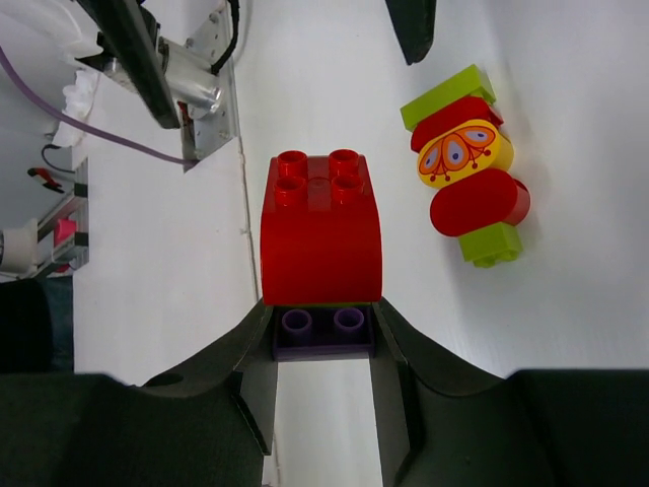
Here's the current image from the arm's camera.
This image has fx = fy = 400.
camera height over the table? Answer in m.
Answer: 0.301m
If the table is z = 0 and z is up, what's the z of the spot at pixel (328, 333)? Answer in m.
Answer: 0.204m
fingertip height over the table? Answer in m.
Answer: 0.187m
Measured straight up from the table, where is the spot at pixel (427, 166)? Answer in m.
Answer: 0.031m
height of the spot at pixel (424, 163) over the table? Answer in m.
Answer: 0.031m
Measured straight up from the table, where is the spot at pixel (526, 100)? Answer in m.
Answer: 0.000m
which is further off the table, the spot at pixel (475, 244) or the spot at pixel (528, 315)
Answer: the spot at pixel (475, 244)
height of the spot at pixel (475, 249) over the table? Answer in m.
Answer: 0.030m
